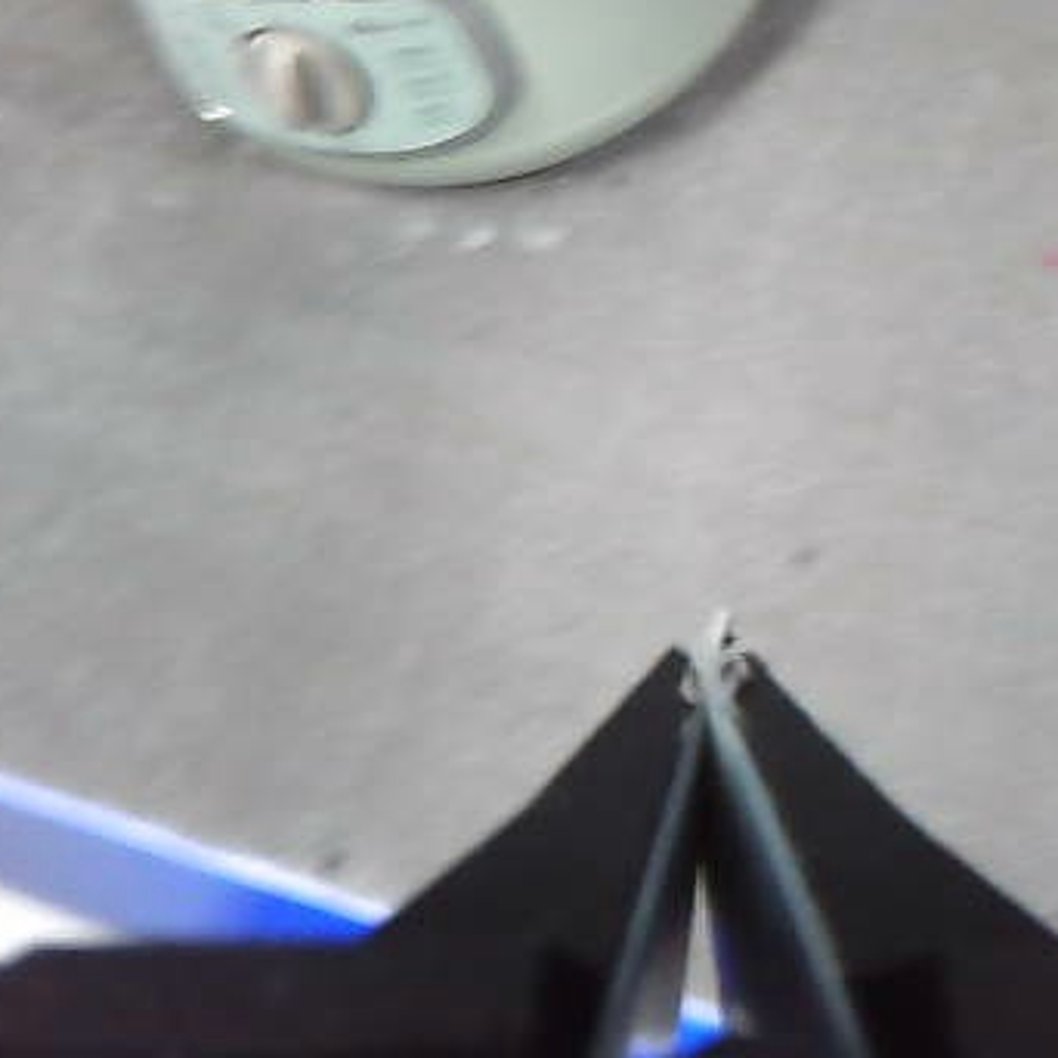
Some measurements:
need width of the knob It's about 3.8 cm across.
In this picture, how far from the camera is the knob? It's 43.0 cm away.
